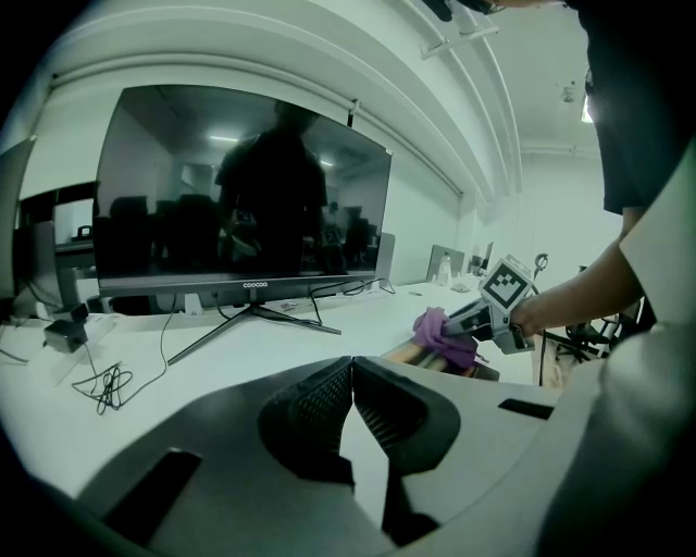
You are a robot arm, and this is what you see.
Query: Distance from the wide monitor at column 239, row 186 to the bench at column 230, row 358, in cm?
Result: 28.8 cm
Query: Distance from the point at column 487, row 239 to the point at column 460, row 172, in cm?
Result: 152.8 cm
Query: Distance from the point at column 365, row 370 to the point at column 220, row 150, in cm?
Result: 34.5 cm
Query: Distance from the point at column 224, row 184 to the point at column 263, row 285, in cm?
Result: 19.0 cm
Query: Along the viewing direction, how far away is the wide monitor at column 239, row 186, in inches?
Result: 8.7 in
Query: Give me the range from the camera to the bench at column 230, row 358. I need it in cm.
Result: 22.4 cm
